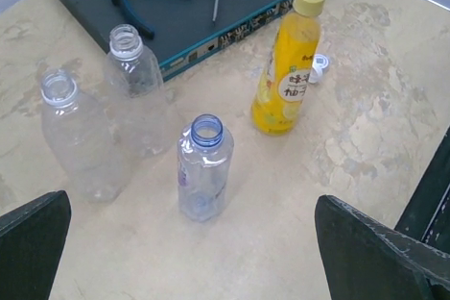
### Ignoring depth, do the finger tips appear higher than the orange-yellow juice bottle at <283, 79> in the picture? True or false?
false

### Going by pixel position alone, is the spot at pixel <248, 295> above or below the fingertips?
below

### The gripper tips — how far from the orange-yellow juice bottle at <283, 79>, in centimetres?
37.1

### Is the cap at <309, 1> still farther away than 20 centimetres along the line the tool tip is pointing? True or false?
true

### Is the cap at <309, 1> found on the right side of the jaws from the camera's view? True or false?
true

